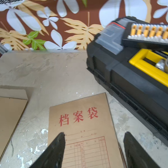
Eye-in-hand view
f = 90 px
**Question:** how far left right up down to get on the black toolbox at (156, 73)
**Answer:** 126 millimeters right, then 20 millimeters up

**Question:** Looking down the gripper's axis, how far ahead of the tips is the black toolbox at (156, 73)?
**Answer:** 120 millimeters

